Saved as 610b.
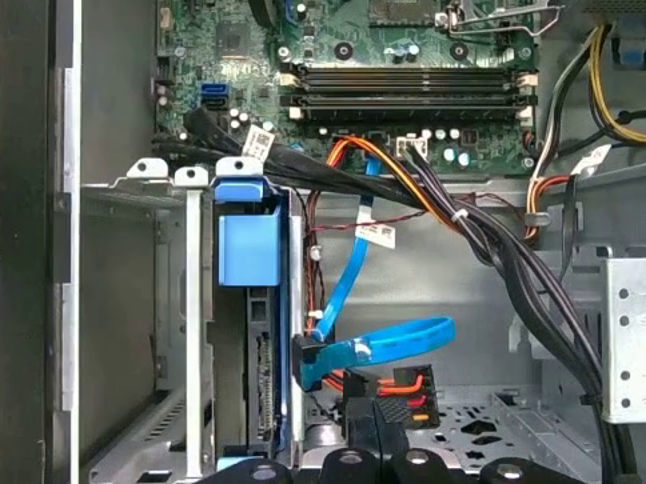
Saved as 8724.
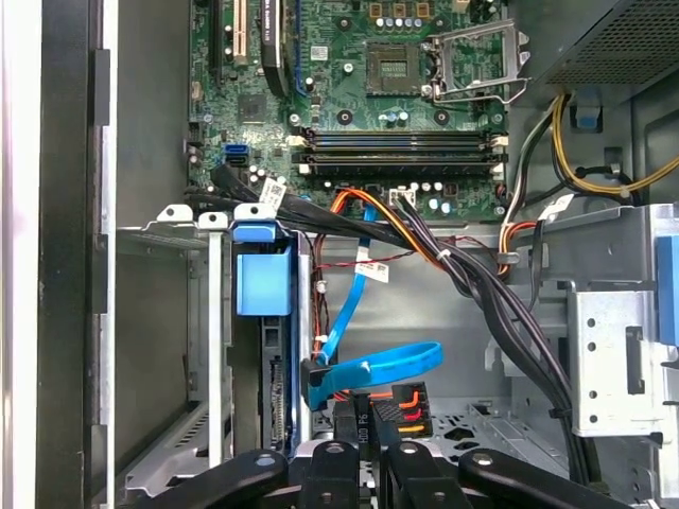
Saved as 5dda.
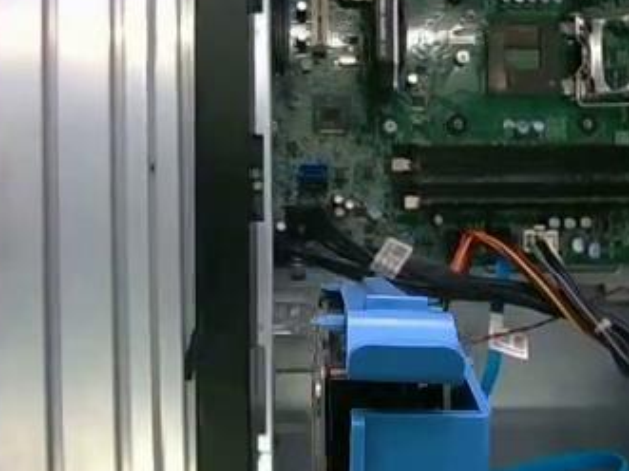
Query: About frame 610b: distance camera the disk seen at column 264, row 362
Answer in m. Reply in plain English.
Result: 0.204 m from the camera.
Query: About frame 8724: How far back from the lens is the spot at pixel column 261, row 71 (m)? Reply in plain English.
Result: It's about 0.321 m away.
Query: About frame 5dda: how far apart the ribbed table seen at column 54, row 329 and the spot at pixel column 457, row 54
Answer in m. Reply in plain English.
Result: Around 0.282 m, point to point.
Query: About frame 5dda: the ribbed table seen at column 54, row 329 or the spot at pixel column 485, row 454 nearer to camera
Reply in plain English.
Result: I'd say the spot at pixel column 485, row 454.
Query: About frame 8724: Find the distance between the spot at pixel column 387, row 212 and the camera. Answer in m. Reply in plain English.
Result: 0.270 m from the camera.
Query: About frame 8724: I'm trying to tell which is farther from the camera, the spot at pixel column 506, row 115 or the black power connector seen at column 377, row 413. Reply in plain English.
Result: The spot at pixel column 506, row 115 is the more distant one.
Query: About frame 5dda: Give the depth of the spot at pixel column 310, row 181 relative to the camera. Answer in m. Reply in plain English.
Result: 0.415 m from the camera.
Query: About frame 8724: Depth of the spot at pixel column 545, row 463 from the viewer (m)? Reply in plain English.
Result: 0.233 m or so.
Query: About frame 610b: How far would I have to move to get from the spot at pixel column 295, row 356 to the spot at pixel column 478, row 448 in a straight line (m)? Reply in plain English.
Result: The distance is about 0.136 m.
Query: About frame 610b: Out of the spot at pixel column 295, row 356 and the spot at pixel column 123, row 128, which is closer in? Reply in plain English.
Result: The spot at pixel column 295, row 356, by the look of it.
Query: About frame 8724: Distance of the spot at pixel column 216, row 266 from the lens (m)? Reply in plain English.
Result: 0.182 m or so.
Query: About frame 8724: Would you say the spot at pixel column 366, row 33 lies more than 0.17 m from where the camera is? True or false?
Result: True
